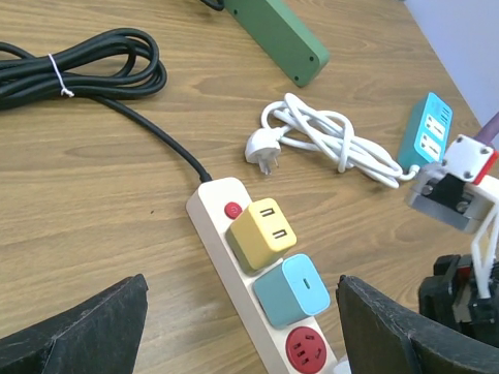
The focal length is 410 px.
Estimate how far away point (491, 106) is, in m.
0.73
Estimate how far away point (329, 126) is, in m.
0.45
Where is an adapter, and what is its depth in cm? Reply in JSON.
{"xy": [428, 127], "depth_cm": 55.3}
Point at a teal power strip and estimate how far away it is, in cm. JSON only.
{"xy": [256, 6], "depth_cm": 47.3}
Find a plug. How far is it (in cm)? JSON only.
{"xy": [262, 148], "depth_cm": 38.1}
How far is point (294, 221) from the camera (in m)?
0.40
